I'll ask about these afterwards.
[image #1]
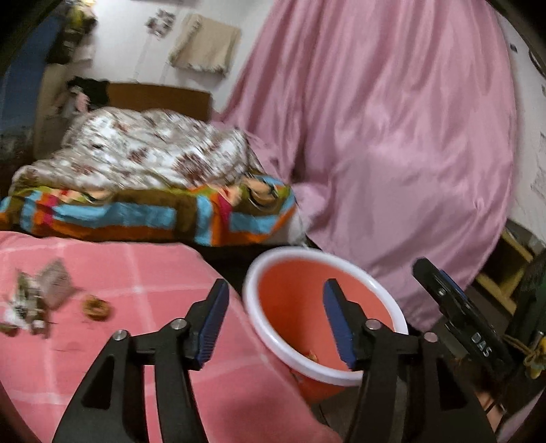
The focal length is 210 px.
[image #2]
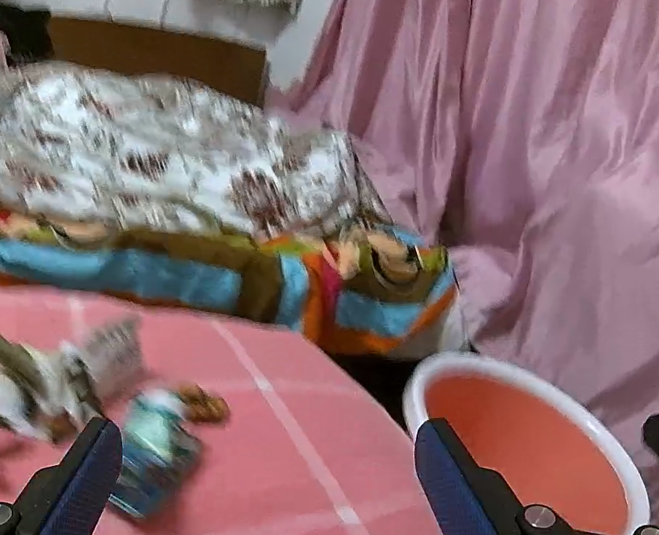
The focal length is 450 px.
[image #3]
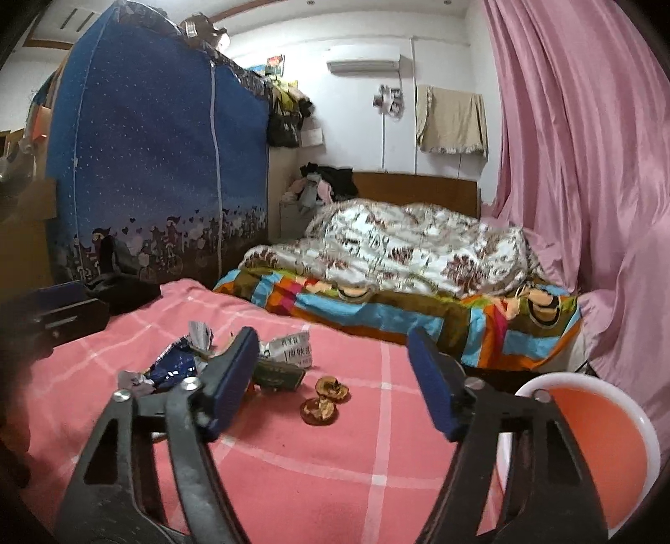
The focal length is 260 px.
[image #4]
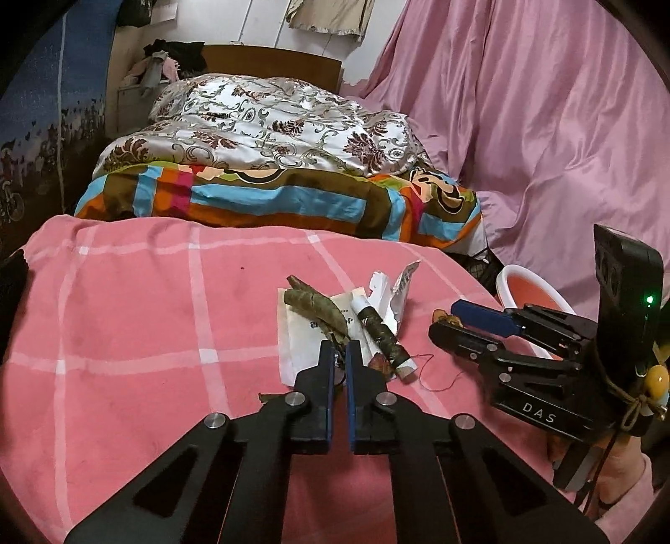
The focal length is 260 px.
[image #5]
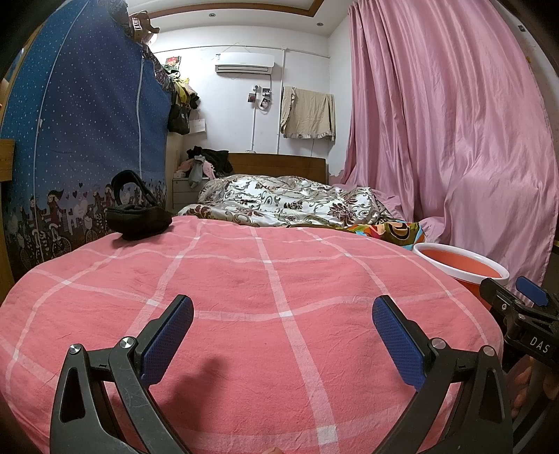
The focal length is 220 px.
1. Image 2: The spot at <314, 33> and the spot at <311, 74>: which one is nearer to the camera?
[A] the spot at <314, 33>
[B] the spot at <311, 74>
[B] the spot at <311, 74>
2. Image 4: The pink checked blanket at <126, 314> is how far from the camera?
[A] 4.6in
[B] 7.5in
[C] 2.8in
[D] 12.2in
[A] 4.6in
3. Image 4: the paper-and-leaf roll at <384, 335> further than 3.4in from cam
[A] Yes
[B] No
[A] Yes
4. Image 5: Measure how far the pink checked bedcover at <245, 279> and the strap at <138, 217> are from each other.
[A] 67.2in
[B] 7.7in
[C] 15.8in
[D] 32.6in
[B] 7.7in
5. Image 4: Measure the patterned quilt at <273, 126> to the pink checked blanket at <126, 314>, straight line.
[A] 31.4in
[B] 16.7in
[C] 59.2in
[A] 31.4in
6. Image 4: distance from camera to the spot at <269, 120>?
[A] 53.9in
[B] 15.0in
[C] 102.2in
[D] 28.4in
[D] 28.4in
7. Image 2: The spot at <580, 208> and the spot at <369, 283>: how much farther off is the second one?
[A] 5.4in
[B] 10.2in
[A] 5.4in
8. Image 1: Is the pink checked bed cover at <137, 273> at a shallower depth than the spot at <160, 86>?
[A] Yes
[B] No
[A] Yes
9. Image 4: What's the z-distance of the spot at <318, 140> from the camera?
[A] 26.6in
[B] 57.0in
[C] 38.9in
[A] 26.6in
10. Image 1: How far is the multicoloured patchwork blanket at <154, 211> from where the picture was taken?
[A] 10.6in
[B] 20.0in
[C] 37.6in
[B] 20.0in
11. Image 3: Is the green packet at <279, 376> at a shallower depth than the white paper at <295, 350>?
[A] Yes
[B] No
[A] Yes
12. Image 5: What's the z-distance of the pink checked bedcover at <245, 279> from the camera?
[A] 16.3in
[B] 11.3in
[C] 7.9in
[C] 7.9in
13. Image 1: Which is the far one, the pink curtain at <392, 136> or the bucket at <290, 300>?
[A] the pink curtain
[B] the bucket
[A] the pink curtain
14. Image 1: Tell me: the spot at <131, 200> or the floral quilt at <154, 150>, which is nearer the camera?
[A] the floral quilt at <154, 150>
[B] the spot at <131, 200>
[B] the spot at <131, 200>
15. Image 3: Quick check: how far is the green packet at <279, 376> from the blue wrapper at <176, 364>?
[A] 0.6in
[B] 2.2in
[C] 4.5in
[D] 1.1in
[C] 4.5in
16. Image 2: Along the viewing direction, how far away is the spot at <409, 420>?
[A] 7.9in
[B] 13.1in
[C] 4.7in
[B] 13.1in
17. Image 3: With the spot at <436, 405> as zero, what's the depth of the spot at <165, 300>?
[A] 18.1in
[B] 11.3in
[B] 11.3in
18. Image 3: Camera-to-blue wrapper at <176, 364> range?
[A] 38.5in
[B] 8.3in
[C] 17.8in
[B] 8.3in
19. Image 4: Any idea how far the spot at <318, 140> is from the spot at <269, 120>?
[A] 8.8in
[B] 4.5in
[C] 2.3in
[A] 8.8in
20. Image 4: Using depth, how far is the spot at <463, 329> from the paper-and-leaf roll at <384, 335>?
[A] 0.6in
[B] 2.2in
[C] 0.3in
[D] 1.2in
[B] 2.2in
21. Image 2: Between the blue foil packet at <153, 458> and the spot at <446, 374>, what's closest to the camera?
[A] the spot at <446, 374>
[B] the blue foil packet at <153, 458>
[B] the blue foil packet at <153, 458>
